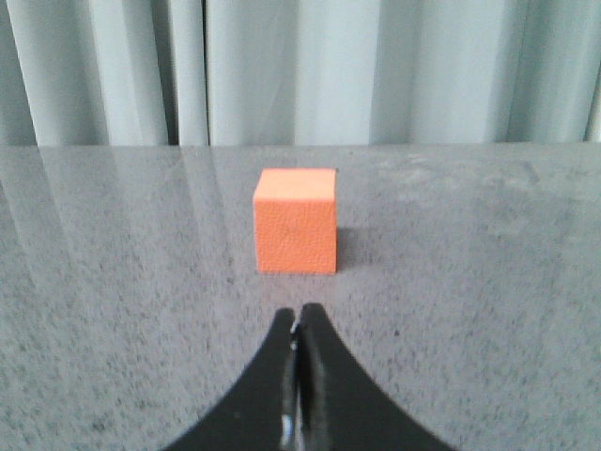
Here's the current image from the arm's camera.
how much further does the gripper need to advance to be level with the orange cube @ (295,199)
20.9 cm in the pointing direction.
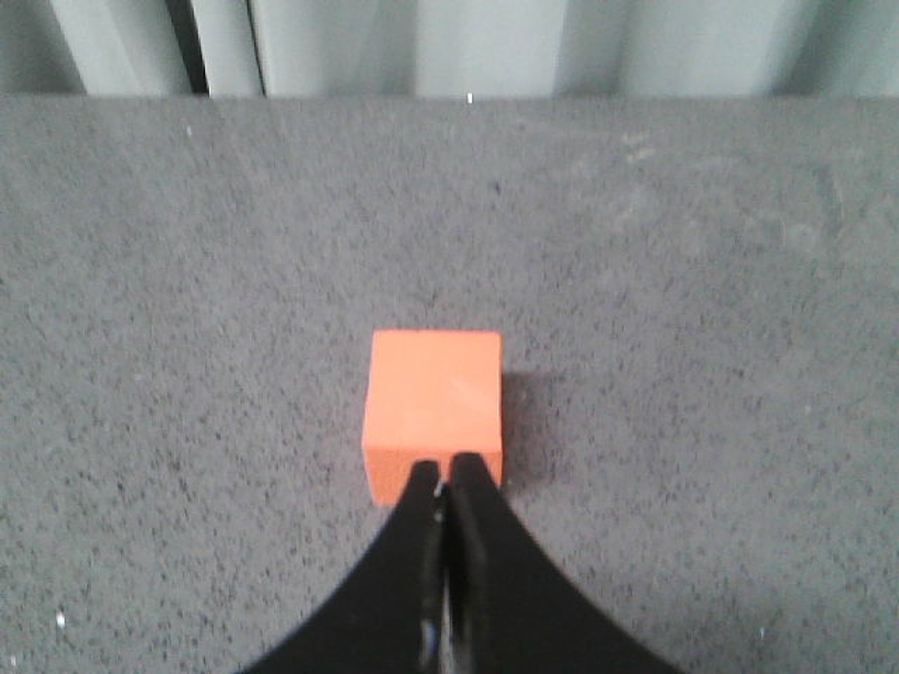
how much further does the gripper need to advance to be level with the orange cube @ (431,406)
16.5 cm in the pointing direction.
